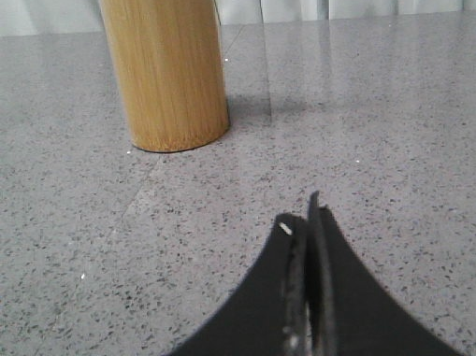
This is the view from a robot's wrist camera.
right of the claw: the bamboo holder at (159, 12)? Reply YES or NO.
NO

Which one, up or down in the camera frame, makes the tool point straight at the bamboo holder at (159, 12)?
Up

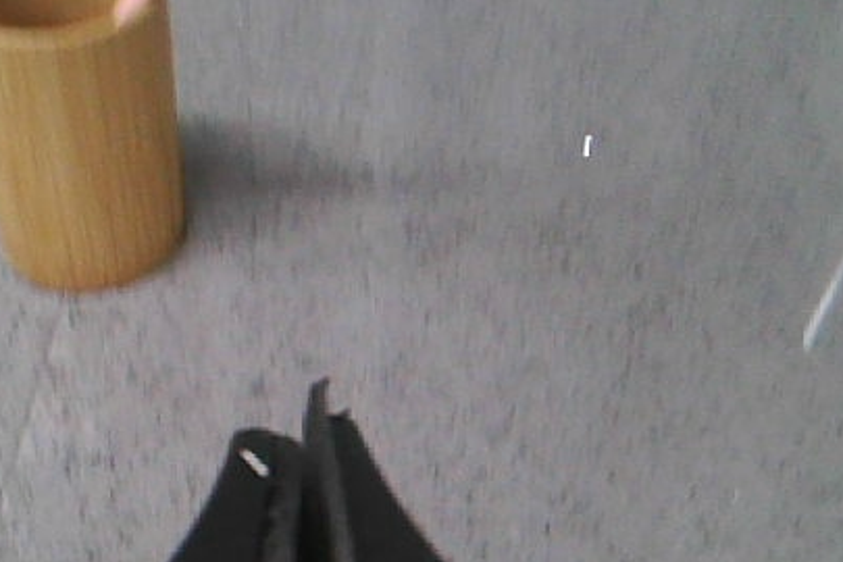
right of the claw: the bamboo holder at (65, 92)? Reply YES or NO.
NO

